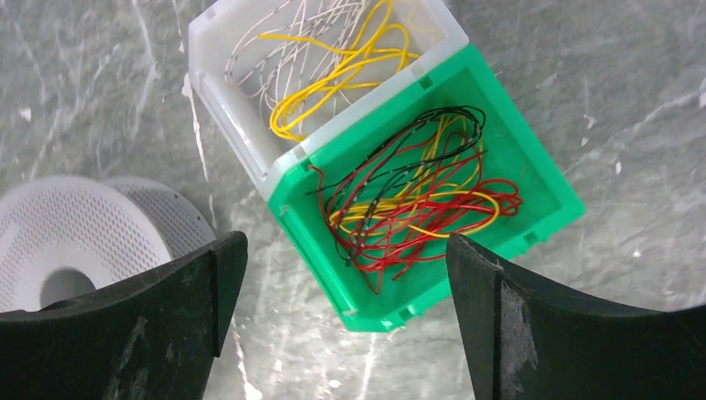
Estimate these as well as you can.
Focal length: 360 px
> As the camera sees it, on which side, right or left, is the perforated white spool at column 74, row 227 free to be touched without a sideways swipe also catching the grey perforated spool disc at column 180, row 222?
Left.
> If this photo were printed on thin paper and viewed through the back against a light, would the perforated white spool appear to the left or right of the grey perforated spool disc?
Right.
